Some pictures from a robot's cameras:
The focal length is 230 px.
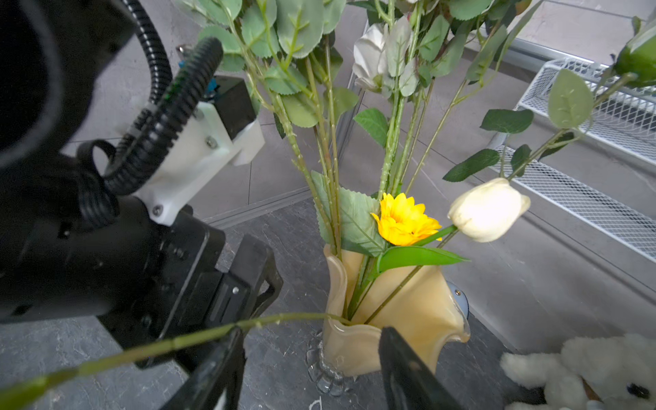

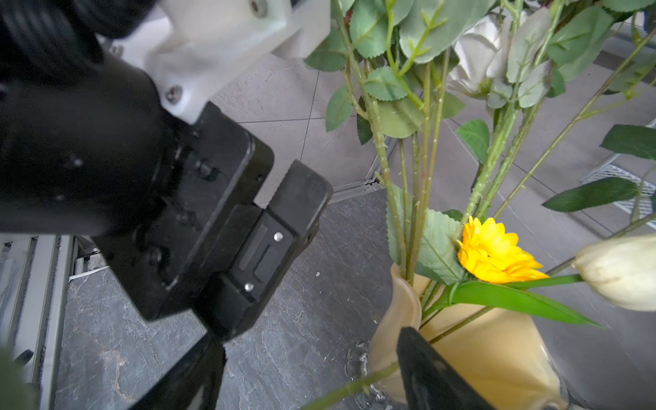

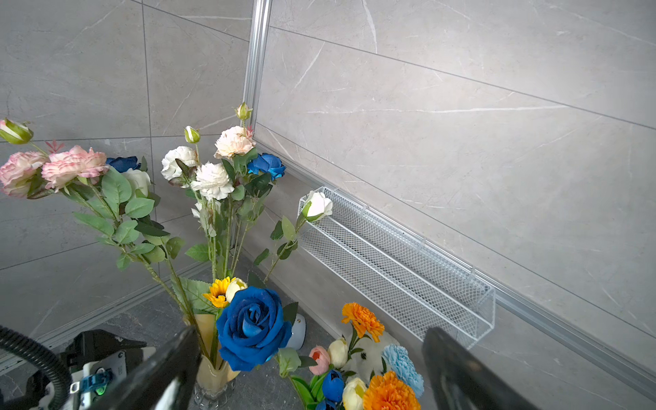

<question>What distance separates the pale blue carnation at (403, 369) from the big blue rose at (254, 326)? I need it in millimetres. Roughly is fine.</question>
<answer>252</answer>
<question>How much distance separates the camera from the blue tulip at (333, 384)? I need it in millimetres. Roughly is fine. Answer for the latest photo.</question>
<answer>328</answer>
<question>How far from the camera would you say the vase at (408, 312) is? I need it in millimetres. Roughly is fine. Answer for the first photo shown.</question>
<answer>264</answer>
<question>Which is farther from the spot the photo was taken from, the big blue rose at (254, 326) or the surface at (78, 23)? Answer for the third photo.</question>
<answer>surface at (78, 23)</answer>
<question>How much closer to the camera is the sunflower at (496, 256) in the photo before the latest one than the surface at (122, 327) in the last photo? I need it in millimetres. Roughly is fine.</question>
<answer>408</answer>
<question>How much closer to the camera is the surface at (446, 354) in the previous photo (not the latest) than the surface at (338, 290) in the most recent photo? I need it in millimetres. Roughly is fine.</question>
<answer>465</answer>
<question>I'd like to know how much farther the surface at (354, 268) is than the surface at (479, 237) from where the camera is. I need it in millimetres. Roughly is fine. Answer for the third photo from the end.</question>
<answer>108</answer>
